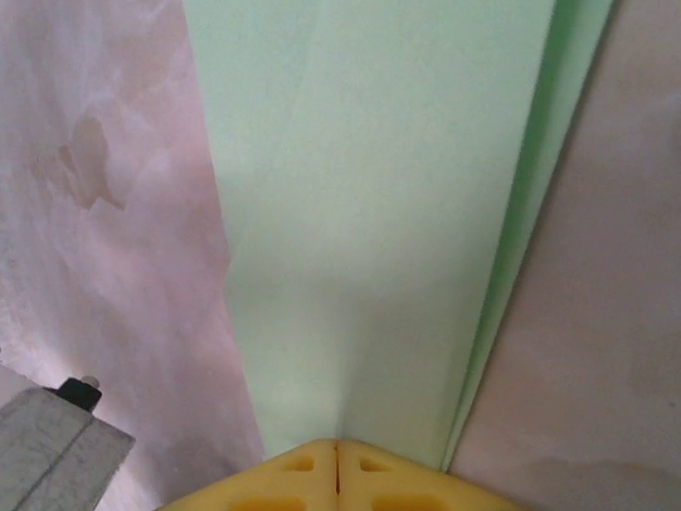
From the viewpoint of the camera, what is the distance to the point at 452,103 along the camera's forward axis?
62 mm

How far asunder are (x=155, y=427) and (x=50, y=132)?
0.340 ft

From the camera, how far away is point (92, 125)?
0.458ft

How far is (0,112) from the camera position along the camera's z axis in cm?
19.9

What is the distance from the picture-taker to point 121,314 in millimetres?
156

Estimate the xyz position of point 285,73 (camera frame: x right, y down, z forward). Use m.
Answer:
(-0.009, -0.029, 0.081)

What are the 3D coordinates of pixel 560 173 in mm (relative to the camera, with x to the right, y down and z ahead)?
(24, -9, 56)

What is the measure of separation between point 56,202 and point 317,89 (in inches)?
5.51

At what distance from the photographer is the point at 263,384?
0.342 feet

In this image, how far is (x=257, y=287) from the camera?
0.324ft

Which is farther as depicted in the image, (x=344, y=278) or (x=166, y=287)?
(x=166, y=287)

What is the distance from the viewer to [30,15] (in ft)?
0.504

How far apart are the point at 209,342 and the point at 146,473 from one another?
88mm

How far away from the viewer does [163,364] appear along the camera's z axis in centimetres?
14.2

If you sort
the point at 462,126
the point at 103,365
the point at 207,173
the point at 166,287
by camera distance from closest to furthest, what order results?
the point at 462,126 < the point at 207,173 < the point at 166,287 < the point at 103,365

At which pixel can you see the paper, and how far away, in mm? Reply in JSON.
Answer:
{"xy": [384, 198], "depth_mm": 72}

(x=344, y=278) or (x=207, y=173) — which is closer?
(x=344, y=278)
